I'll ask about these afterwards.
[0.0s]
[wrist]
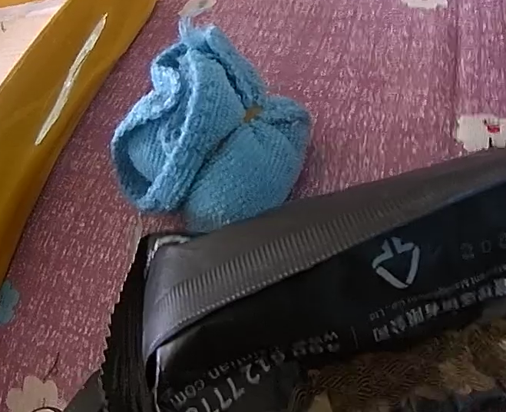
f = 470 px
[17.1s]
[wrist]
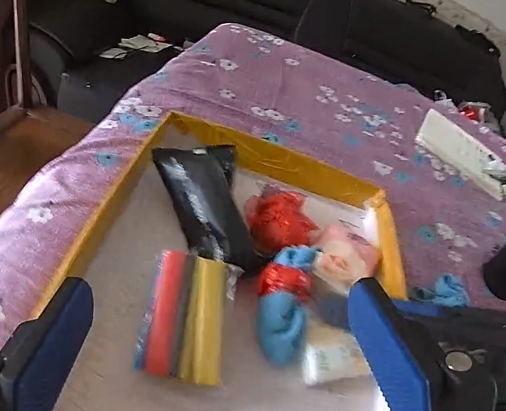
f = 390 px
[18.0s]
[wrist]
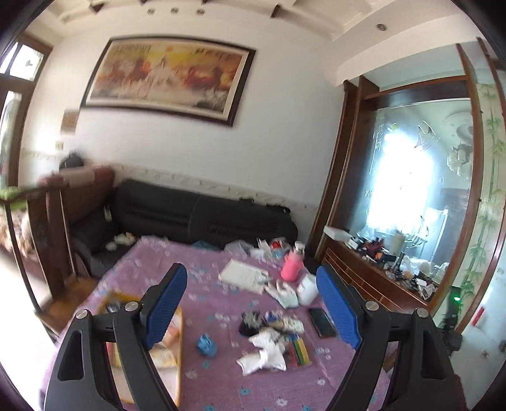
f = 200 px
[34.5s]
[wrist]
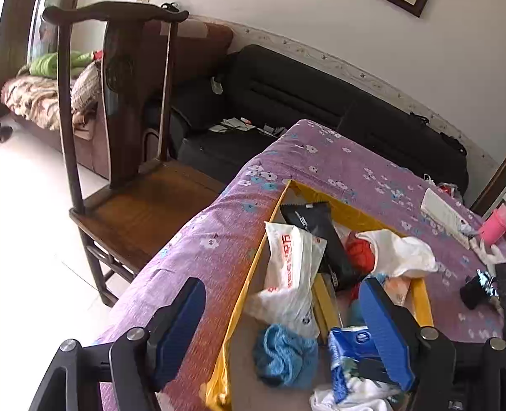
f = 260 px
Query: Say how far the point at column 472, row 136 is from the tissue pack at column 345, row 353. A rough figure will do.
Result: about 208 centimeters
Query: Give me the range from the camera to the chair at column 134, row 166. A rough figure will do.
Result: about 72 centimeters
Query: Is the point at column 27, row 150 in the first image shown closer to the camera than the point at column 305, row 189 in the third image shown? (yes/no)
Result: yes
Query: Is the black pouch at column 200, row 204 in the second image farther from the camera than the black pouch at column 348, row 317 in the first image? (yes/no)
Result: yes
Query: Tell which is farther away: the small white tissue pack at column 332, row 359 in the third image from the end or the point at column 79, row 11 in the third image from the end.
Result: the point at column 79, row 11 in the third image from the end
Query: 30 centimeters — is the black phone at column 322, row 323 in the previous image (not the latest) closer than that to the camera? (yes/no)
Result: no
